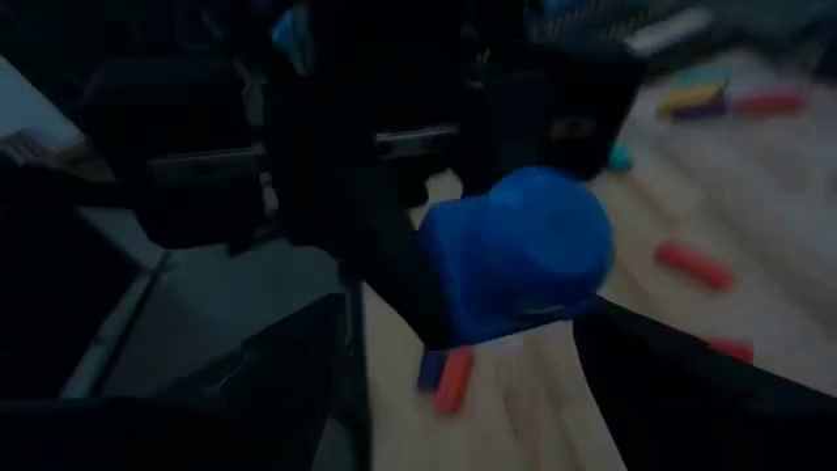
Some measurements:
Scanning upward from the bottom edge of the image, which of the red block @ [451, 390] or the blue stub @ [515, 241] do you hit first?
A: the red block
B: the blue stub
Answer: A
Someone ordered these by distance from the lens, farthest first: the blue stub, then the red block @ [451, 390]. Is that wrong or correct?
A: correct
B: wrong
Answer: B
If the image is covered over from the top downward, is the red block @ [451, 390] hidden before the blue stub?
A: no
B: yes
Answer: A
